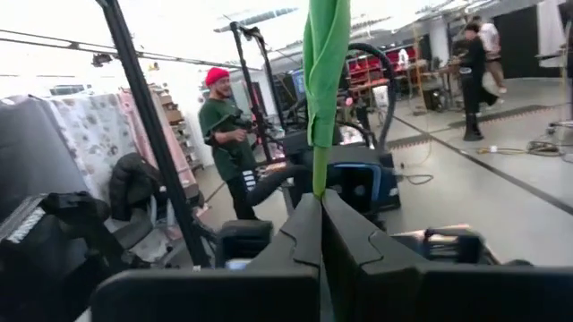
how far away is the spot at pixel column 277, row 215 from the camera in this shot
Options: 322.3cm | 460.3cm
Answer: 322.3cm
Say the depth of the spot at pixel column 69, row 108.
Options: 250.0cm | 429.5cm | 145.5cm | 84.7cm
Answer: 250.0cm
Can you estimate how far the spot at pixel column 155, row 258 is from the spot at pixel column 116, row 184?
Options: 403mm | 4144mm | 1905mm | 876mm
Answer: 876mm
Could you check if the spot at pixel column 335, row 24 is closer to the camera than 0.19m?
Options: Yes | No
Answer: Yes
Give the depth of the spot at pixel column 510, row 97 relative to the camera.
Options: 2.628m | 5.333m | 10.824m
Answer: 5.333m
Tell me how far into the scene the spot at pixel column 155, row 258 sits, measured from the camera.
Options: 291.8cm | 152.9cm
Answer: 291.8cm
